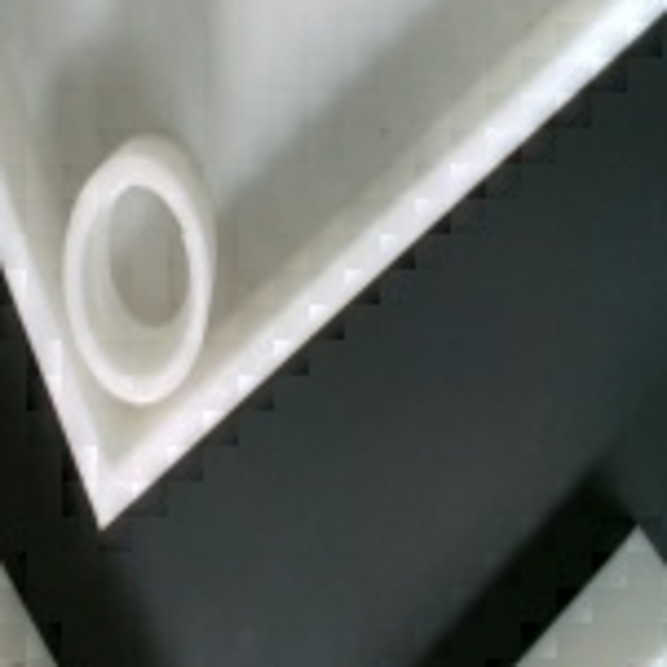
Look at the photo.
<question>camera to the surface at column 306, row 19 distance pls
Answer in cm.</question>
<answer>17.4 cm</answer>
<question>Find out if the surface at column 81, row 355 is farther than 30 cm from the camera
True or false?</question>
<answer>false</answer>
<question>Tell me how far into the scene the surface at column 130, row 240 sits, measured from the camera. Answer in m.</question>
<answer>0.177 m</answer>
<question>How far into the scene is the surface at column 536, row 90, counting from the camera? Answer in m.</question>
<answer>0.155 m</answer>
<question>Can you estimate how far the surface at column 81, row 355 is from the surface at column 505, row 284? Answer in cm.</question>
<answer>11.1 cm</answer>
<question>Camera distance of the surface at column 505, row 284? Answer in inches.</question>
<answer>7.6 in</answer>
